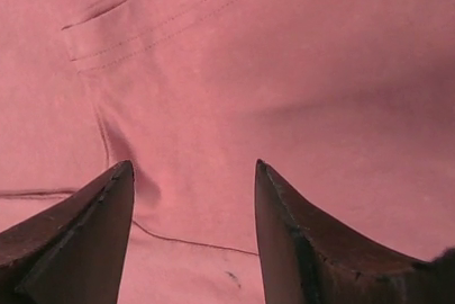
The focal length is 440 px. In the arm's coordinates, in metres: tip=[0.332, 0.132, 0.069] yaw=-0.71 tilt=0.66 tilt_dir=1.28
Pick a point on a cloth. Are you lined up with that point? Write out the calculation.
Cloth: pixel (337, 17)
Going straight down, the gripper lands at: (236, 125)
Error right in the image ≈ 0.041 m
Error up in the image ≈ 0.049 m
Image right, in the arm's axes = (cos(yaw), sin(yaw)) = (cos(-0.71), sin(-0.71)) = (0.758, -0.652)
Image up, in the arm's axes = (-sin(yaw), cos(yaw)) = (0.652, 0.758)
Move = error right × image right + error up × image up = 0.041 × (0.758, -0.652) + 0.049 × (0.652, 0.758) = (0.063, 0.010) m
New position = tip + move = (0.332, 0.132) + (0.063, 0.010) = (0.395, 0.142) m
Distance to move = √(0.063² + 0.010²) = 0.064 m
Lined up (within 0.02 m)? 0.064 ≥ 0.02, so no
